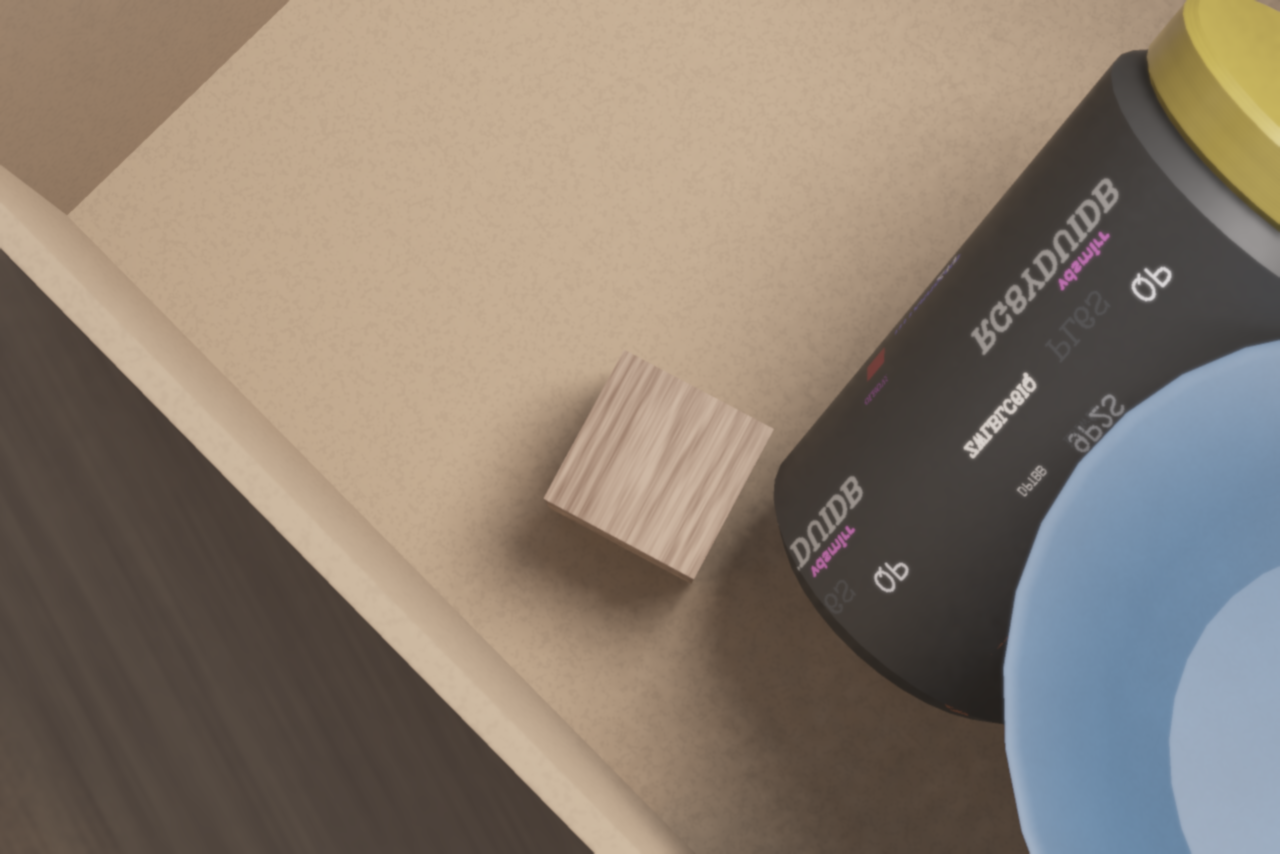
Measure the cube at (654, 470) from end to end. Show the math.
Physical span: about 3.8 cm
Endpoints: (616, 543), (698, 389)
Apparent span = sqrt((698 - 616)^2 + (543 - 389)^2) = 174 px
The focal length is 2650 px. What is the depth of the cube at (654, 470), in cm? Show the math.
Depth = focal length * physical span / apparent span = 2650 * 3.8 / 174 = 57.9 cm
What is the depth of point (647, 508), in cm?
58.2
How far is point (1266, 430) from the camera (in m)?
0.492
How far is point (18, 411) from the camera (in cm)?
62.5
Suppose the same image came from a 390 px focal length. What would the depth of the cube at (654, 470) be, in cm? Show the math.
Depth = focal length * physical span / apparent span = 390 * 3.8 / 174 = 8.5 cm
